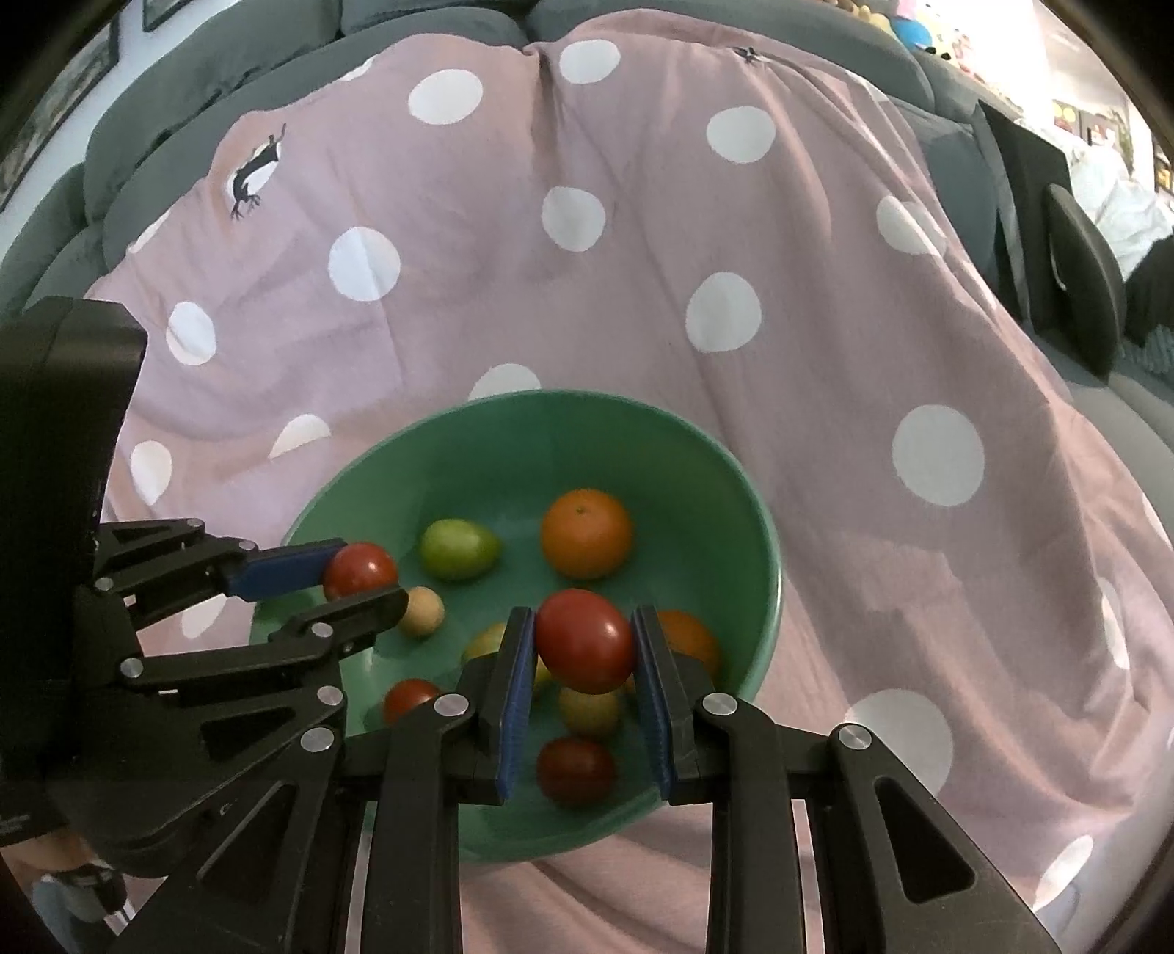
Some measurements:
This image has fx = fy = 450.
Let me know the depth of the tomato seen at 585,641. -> About 10.4 centimetres.
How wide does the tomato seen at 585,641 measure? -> About 2.3 centimetres.
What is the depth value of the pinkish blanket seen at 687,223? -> About 32.4 centimetres.
